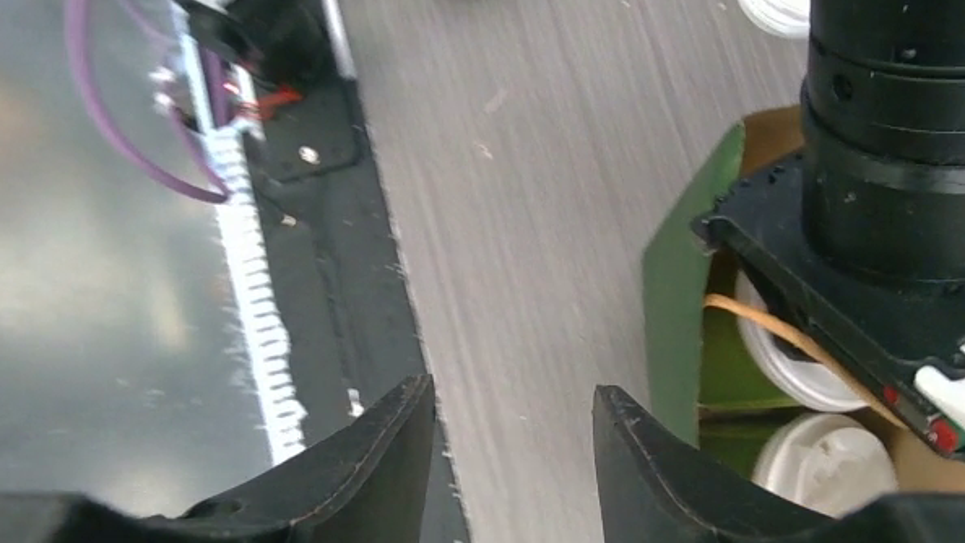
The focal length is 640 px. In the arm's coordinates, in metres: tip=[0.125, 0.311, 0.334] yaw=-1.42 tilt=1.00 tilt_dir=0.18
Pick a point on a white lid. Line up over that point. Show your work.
White lid: pixel (824, 464)
Spot straight below the gripper: (536, 399)
Error right in the picture: about 0.151 m
Error up in the picture: about -0.032 m
Picture right, in the arm's axes = (cos(yaw), sin(yaw)) = (cos(-1.42), sin(-1.42)) = (0.150, -0.989)
Picture up, in the arm's axes = (-sin(yaw), cos(yaw)) = (0.989, 0.150)
Move = error right * picture right + error up * picture up = 0.151 * (0.150, -0.989) + (-0.032) * (0.989, 0.150) = (-0.009, -0.154) m
Goal = tip + move = (0.125, 0.311) + (-0.009, -0.154) = (0.116, 0.157) m
Distance to move = sqrt((-0.009)^2 + (-0.154)^2) = 0.154 m
Lined up to begin with (within 0.02 m)? 0.154 >= 0.02, so no
